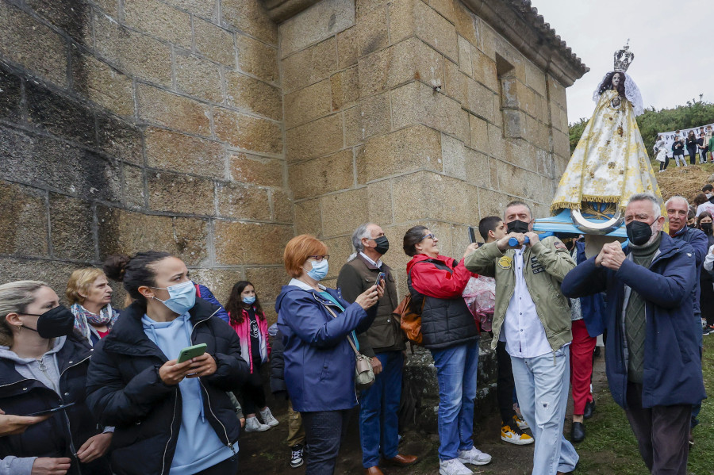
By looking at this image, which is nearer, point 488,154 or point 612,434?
point 612,434

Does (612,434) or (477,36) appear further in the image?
(477,36)

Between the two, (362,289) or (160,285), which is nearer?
(160,285)

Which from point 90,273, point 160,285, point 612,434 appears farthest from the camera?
point 612,434

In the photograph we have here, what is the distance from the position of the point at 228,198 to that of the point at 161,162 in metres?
0.78

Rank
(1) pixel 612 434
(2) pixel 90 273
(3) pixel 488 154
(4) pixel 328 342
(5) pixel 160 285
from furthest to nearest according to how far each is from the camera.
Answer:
(3) pixel 488 154, (1) pixel 612 434, (2) pixel 90 273, (4) pixel 328 342, (5) pixel 160 285

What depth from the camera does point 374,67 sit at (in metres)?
5.07

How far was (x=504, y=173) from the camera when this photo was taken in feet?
21.1

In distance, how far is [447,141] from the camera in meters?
5.11

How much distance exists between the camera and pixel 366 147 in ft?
16.8

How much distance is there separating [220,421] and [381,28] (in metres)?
4.22

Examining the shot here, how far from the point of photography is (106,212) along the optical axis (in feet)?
13.2

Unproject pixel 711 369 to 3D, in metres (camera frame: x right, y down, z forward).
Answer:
(3.78, 1.41, 5.22)

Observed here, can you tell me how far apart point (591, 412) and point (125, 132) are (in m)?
4.79

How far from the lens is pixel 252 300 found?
4.87 m

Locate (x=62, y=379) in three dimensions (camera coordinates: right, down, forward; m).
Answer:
(-1.37, 0.66, 2.28)

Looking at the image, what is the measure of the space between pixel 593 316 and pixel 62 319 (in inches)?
142

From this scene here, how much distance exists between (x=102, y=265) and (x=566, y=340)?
11.3ft

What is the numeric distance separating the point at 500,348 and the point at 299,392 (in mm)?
2046

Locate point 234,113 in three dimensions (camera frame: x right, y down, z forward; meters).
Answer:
(-1.34, -1.37, 5.36)

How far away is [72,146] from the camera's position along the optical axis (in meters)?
3.72

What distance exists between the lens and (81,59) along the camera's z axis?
3.96 meters

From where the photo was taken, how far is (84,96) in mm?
3967
